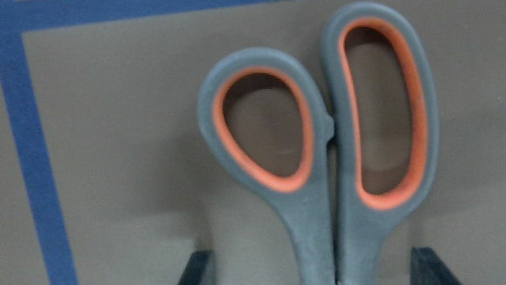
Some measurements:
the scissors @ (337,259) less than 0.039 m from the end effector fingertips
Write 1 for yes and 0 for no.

1

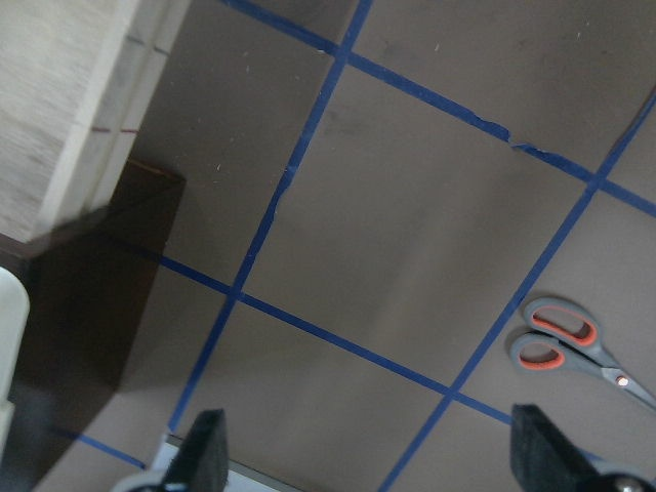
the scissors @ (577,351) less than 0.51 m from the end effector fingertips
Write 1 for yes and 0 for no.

1

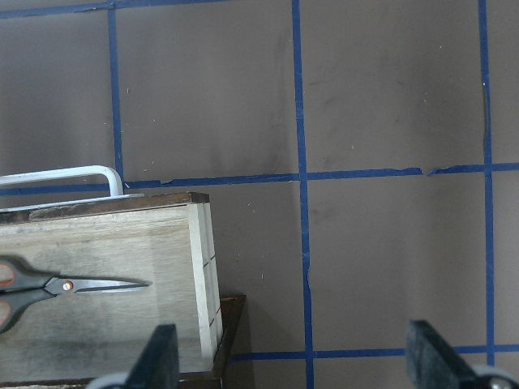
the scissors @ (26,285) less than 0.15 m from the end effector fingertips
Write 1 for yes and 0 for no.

0

